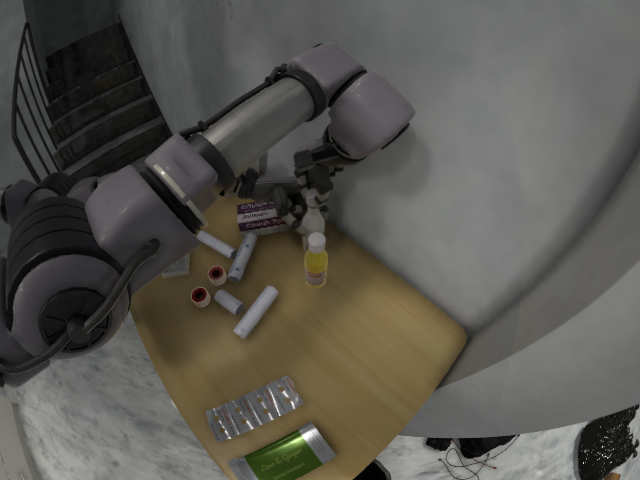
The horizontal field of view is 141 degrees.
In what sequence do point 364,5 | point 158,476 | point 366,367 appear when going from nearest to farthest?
point 364,5 → point 366,367 → point 158,476

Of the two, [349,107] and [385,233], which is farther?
[385,233]

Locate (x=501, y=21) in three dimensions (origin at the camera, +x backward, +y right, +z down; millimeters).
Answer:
(-153, 190, -228)

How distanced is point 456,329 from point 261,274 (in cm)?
41.1

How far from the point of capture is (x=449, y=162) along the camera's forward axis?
0.31 meters

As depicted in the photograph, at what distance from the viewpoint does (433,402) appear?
0.41m

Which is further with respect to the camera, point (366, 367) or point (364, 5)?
point (366, 367)

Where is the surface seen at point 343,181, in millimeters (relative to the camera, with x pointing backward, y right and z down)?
(-506, 47, -117)

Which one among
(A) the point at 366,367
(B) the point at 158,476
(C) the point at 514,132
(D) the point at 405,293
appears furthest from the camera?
(B) the point at 158,476

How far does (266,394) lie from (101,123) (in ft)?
7.39

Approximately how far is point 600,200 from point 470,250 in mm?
217

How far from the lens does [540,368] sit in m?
0.18

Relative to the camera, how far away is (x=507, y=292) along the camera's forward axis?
1.088ft

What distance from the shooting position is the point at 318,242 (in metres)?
0.41

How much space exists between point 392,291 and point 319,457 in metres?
0.34

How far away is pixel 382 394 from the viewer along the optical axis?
1.216 ft

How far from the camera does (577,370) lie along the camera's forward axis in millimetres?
142

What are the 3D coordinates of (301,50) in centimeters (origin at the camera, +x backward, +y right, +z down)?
(-38.0, -3.3, -34.2)

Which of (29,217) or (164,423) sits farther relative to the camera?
(164,423)

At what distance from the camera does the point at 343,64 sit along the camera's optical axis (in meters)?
0.21

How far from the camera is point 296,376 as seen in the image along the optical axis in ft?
1.28

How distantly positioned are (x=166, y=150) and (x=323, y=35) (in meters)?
0.34

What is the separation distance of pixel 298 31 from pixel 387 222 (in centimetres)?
39.4
